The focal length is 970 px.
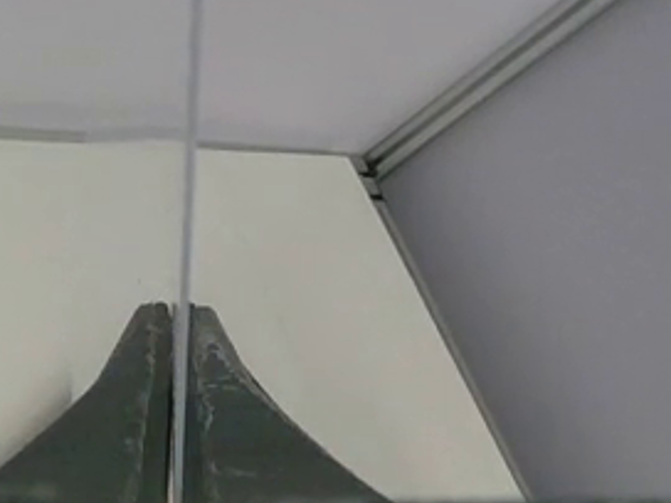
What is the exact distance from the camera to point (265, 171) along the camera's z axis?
0.936 meters

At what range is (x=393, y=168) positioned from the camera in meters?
1.107

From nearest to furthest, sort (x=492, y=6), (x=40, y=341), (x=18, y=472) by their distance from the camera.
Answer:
1. (x=18, y=472)
2. (x=40, y=341)
3. (x=492, y=6)

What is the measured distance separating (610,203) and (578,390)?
18.7 centimetres

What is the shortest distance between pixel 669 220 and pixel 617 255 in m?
0.058

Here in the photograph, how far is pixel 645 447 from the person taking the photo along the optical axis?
3.169 feet

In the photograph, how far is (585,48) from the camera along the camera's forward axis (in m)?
0.985

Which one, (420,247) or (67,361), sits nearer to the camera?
(67,361)

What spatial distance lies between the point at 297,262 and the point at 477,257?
0.251m

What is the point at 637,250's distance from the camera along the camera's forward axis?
96.6cm

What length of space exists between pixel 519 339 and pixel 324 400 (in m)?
0.298

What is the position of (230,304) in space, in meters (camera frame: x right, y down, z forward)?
(-0.087, 0.043, 0.791)

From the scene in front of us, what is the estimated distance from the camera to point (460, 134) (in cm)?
106.6

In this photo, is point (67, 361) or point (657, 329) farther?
point (657, 329)

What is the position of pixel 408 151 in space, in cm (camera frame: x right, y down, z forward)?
(7.8, -11.2, 108.9)

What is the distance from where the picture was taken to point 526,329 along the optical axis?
1.031 metres

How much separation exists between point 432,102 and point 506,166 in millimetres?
104

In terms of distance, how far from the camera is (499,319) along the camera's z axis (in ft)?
3.432

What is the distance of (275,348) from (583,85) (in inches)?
16.70

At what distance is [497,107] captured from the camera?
1.040 metres

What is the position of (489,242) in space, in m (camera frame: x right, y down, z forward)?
(0.159, -0.010, 1.052)

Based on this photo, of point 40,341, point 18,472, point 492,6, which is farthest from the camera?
point 492,6
